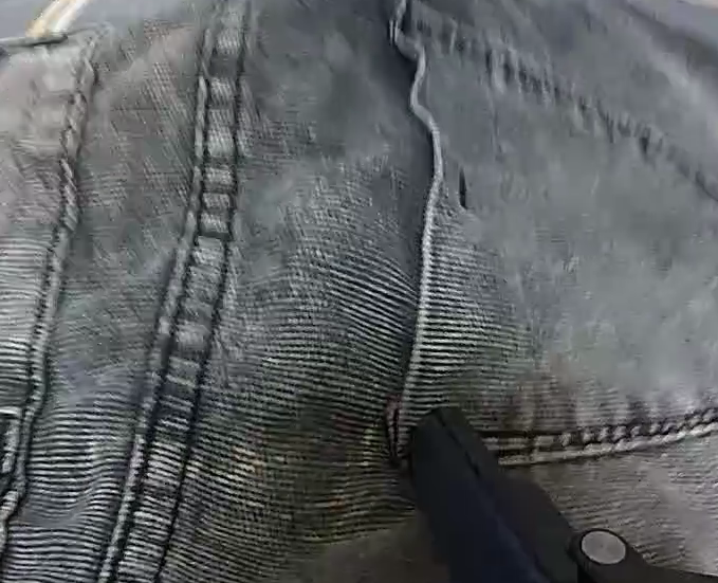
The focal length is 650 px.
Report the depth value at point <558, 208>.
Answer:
161 millimeters from the camera.
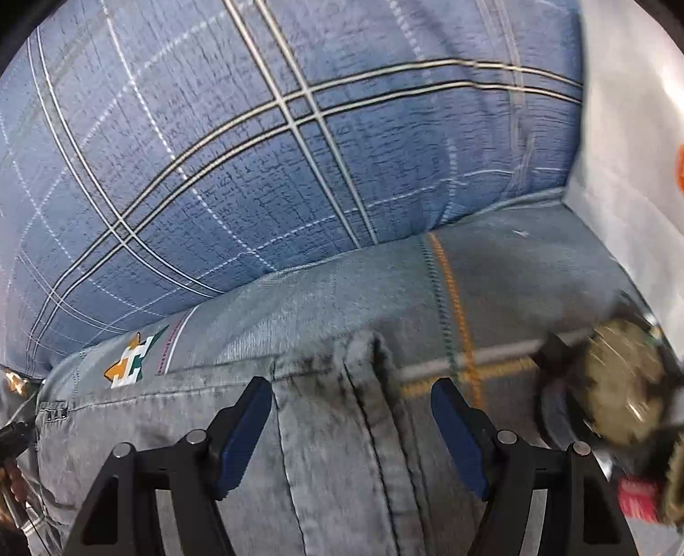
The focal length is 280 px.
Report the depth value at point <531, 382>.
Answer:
117 millimeters from the camera.
